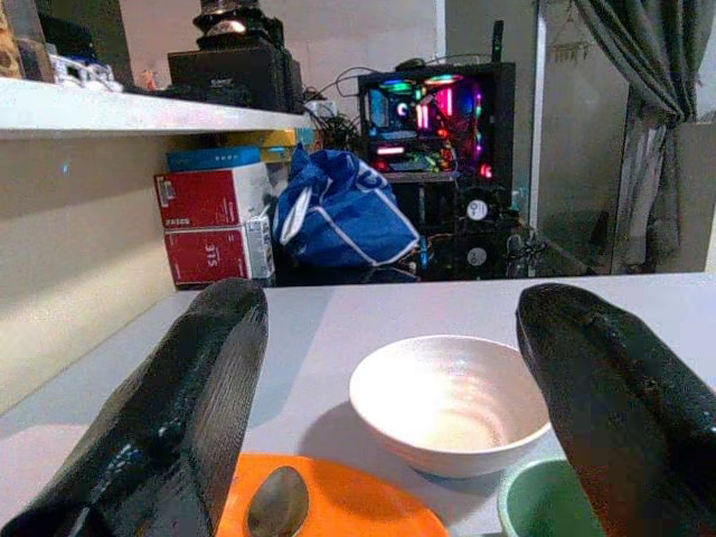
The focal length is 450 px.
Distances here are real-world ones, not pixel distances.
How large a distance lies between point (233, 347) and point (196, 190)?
797 millimetres

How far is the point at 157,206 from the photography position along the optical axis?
0.823 metres

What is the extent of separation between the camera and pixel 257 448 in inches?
15.09

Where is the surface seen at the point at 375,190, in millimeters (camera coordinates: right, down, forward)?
(35, -144, 895)

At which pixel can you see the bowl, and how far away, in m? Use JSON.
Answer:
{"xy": [448, 403], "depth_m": 0.394}

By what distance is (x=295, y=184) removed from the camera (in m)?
0.871

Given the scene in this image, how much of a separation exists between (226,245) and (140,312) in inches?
7.27

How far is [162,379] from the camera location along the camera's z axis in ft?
0.208

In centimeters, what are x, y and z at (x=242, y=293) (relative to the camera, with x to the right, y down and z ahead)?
(-2.3, 0.6, 9.1)

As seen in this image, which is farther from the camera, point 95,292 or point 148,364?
point 95,292

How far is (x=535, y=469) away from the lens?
0.785ft

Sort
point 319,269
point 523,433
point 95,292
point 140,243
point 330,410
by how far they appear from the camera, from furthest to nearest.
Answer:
point 319,269
point 140,243
point 95,292
point 330,410
point 523,433

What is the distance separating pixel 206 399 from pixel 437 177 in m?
1.033

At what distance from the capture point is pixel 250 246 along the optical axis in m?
0.840

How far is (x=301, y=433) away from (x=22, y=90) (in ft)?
1.141

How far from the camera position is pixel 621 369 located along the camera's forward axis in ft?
0.220

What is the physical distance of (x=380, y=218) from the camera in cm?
87.5

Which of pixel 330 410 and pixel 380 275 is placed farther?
pixel 380 275
